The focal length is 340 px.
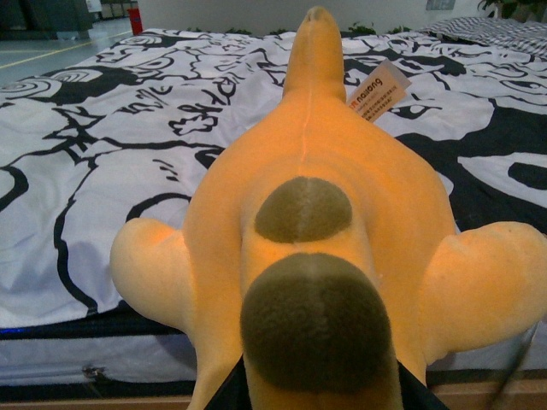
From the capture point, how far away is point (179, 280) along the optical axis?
0.131 meters

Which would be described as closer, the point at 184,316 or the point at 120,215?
the point at 184,316

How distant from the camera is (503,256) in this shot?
0.124 meters

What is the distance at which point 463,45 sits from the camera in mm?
974

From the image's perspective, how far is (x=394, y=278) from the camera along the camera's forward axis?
0.114 m

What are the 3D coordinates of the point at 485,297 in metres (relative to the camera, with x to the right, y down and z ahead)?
(0.074, 0.031, 0.118)

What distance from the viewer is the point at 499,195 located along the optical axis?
0.278 meters

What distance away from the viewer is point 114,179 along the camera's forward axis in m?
0.279

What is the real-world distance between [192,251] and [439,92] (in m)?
0.548

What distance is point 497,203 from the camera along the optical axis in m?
0.269

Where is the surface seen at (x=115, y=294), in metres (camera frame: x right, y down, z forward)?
(-0.101, 0.055, 0.217)

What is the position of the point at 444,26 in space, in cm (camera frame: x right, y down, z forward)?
(67.4, -72.4, 133.4)

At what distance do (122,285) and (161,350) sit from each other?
107 millimetres

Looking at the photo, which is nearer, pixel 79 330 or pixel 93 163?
pixel 79 330

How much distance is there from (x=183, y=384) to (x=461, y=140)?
0.375 m

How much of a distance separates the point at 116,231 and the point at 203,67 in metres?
0.623

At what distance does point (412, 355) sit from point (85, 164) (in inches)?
12.27

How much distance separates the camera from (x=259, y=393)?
0.207 feet

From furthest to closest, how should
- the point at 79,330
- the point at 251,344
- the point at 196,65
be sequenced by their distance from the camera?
the point at 196,65
the point at 79,330
the point at 251,344

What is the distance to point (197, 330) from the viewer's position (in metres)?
0.122

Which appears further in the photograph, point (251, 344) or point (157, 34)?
point (157, 34)

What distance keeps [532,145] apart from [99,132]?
0.482m

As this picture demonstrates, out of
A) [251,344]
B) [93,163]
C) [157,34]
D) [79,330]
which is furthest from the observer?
[157,34]
